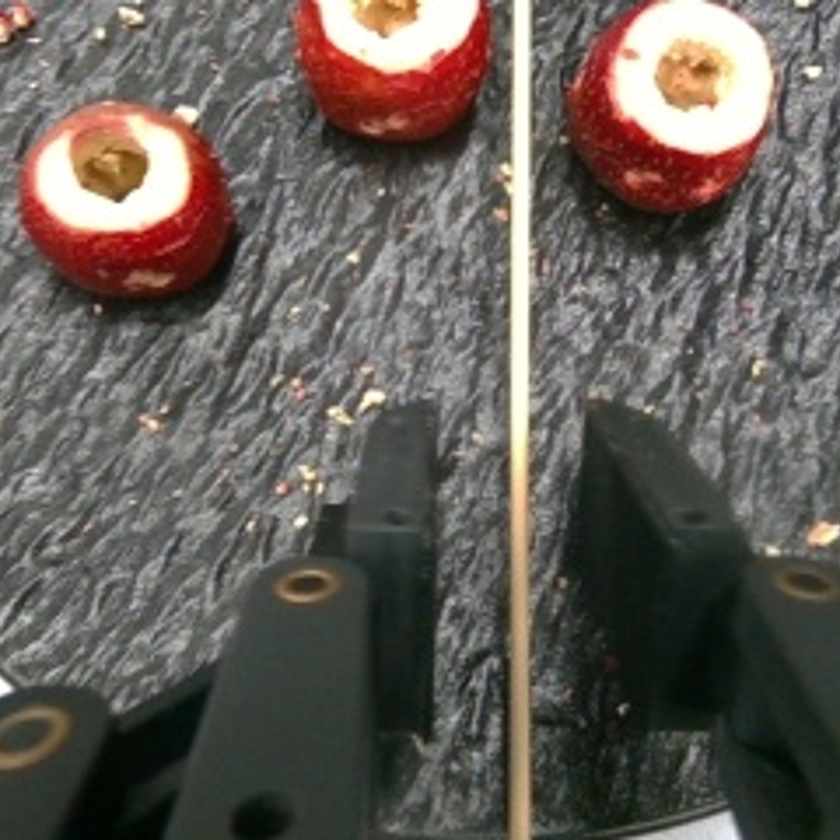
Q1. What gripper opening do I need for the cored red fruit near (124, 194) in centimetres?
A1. 2.8

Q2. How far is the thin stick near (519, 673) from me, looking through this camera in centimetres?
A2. 10.6

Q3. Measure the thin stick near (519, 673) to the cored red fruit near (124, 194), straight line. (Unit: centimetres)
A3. 9.0

